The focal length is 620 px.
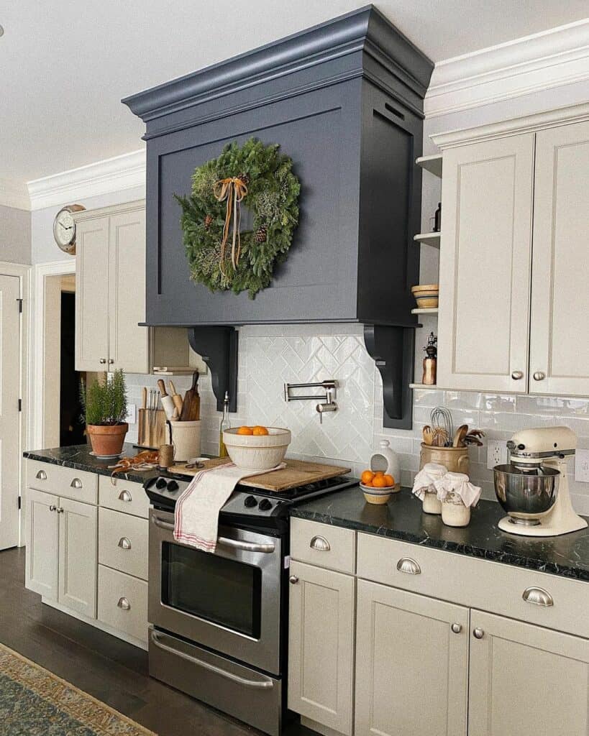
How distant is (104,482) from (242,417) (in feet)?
2.61

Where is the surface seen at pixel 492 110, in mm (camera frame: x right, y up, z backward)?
(825, 1071, -2594)

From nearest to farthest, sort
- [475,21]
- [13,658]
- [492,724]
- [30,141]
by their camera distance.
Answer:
[492,724], [475,21], [13,658], [30,141]

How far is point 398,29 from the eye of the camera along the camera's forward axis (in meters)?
2.39

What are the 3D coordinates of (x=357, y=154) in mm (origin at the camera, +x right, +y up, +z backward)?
(244, 823, -2410)

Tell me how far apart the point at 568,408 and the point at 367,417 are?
0.89 meters

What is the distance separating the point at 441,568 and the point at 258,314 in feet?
4.22

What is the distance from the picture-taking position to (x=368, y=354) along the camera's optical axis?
9.37 ft

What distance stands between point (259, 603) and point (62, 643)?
138cm

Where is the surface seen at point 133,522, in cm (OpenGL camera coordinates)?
(-80, -76, -309)

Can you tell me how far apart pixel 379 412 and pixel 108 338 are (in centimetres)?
173

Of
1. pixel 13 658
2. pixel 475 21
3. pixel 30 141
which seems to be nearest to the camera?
pixel 475 21

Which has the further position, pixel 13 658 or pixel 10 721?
pixel 13 658

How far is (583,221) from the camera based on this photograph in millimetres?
2088

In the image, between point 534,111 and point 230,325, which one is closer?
point 534,111

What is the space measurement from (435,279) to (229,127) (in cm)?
115

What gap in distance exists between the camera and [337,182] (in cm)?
247

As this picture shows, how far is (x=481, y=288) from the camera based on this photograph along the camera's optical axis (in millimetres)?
2277

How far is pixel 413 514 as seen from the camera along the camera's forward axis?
2.37m

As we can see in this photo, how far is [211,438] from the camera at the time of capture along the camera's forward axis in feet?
11.8

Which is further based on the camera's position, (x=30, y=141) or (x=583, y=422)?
(x=30, y=141)

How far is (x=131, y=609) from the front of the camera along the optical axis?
3.11 metres

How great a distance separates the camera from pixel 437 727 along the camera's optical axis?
6.80 ft
